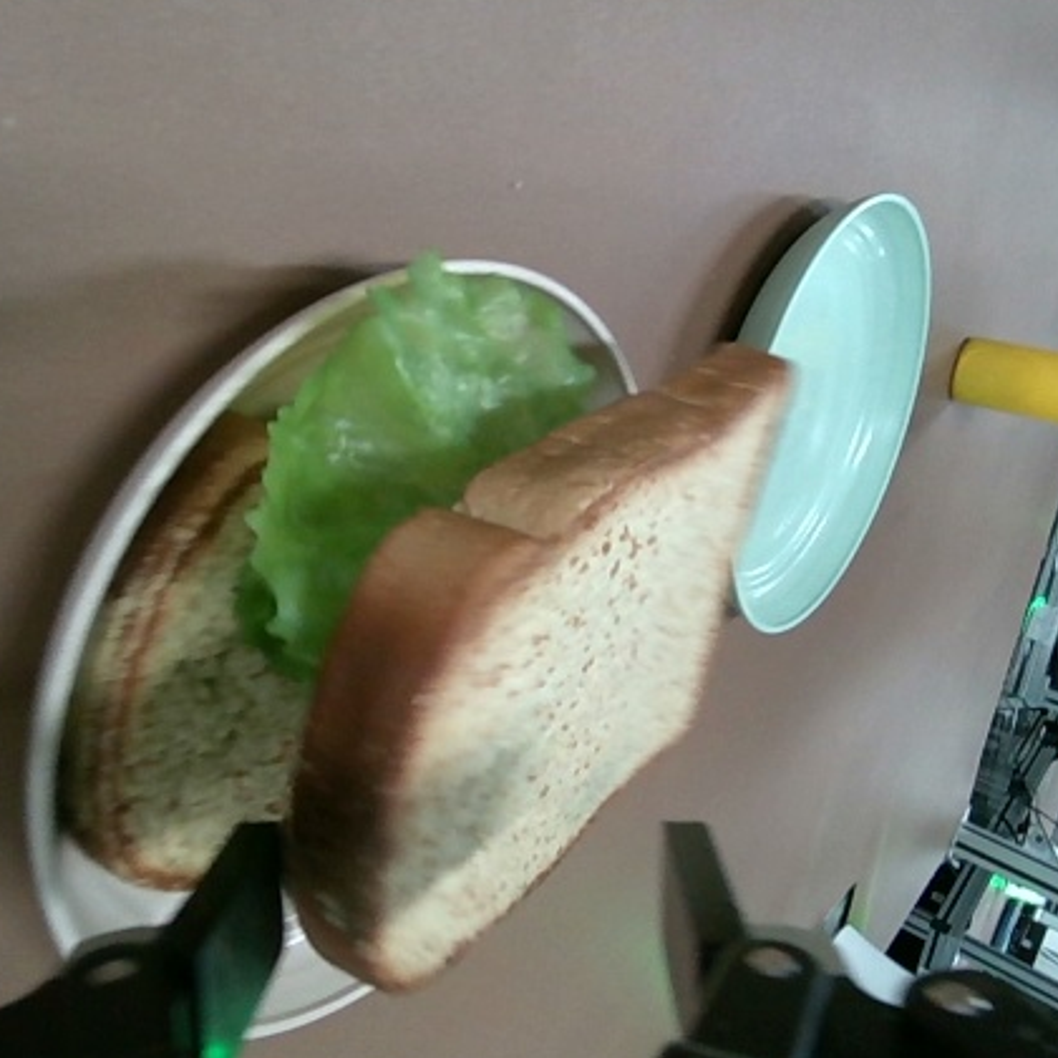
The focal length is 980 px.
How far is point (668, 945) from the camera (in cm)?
14.2
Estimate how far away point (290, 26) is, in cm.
19.3
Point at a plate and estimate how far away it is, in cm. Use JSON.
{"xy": [842, 308], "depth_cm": 45.1}
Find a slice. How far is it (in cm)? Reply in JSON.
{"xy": [522, 643], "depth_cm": 15.6}
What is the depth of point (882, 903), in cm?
110.7
